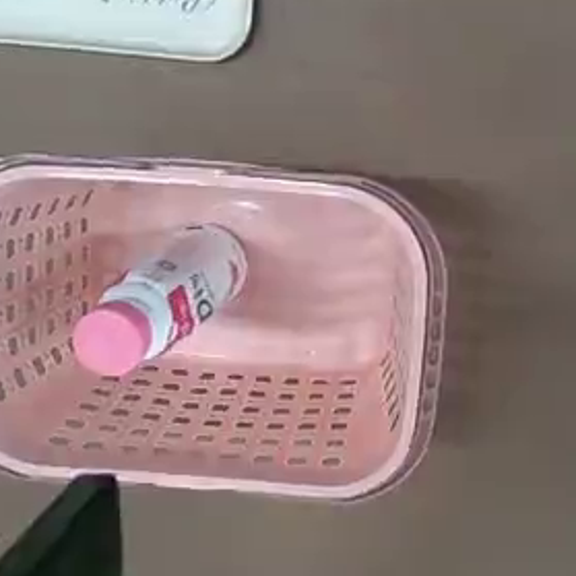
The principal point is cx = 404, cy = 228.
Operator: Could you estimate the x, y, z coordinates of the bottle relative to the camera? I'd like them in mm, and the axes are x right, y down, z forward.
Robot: [-137, 38, 487]
